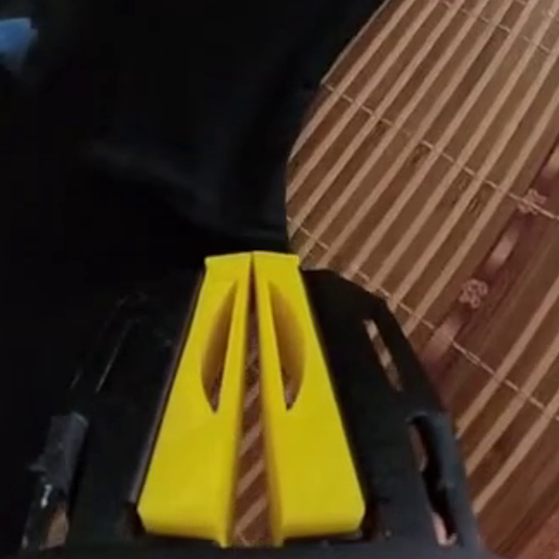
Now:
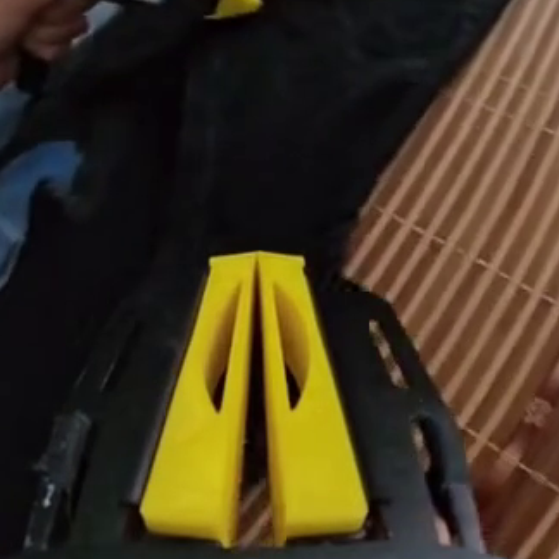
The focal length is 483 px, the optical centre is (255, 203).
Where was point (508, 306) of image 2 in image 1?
[449, 187]
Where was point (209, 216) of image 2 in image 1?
[158, 88]
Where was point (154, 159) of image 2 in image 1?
[108, 34]
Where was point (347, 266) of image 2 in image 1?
[296, 139]
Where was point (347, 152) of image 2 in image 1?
[301, 31]
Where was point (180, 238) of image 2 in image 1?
[128, 110]
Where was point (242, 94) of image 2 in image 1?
out of view
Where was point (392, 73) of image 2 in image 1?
out of view
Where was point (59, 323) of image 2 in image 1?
[3, 196]
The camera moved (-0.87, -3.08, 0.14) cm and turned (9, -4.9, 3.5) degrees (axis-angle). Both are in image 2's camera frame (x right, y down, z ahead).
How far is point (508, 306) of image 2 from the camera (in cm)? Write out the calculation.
Match in image 1: (449, 187)
Lens distortion: too large to triangulate
Estimated depth ≈ 22.2 cm
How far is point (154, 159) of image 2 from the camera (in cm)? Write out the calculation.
Match in image 1: (108, 34)
Lens distortion: too large to triangulate
Estimated depth ≈ 35.8 cm
